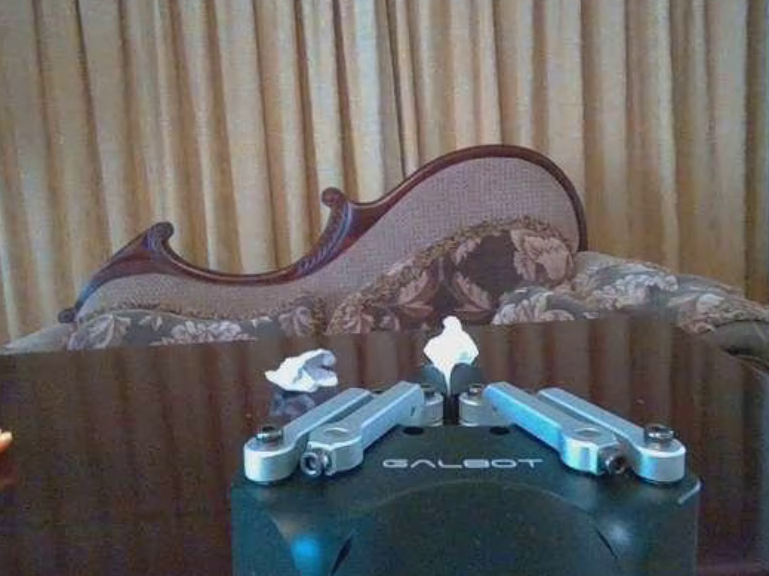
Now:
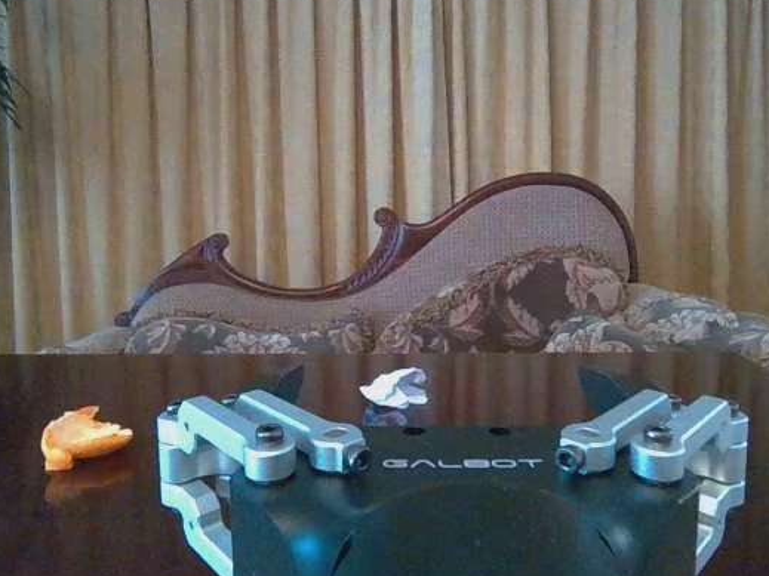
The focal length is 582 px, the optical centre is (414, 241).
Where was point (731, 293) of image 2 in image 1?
[681, 256]
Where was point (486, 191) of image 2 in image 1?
[434, 166]
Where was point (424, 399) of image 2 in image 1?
[334, 380]
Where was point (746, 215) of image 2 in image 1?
[693, 180]
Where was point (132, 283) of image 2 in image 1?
[79, 277]
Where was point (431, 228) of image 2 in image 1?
[381, 206]
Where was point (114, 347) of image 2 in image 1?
[56, 344]
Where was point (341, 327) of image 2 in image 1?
[292, 311]
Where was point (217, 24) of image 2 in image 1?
[150, 4]
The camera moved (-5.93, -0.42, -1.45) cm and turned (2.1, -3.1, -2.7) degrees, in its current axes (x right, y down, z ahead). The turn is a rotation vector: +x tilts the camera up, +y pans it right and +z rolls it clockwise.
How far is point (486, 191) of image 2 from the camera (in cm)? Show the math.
Same point in image 1: (434, 166)
Lens distortion: small
With the camera's turn undone = (434, 166) rotated by (-2.1, 3.1, 2.7) degrees = (468, 189)
Parallax in x = 468 − 486 = -18 px
Pixels from centre = 468 − 414 = 54 px
Depth = (focal length × move right − pixels from centre × move ahead) ÷ parallax = (582 × (-5.93) − 54 × (-1.45)) ÷ (-18) = (-3451.26 − (-78.3)) ÷ (-18) = -3372.96 ÷ (-18) = 187.4 cm
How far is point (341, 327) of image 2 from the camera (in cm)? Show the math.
Same point in image 1: (292, 311)
Lens distortion: small
With the camera's turn undone = (292, 311) rotated by (-2.1, 3.1, 2.7) degrees = (320, 327)
Parallax in x = 320 − 341 = -21 px
Pixels from centre = 320 − 414 = -94 px
Depth = (focal length × move right − pixels from centre × move ahead) ÷ parallax = (582 × (-5.93) − (-94) × (-1.45)) ÷ (-21) = (-3451.26 − 136.3) ÷ (-21) = -3587.56 ÷ (-21) = 170.8 cm
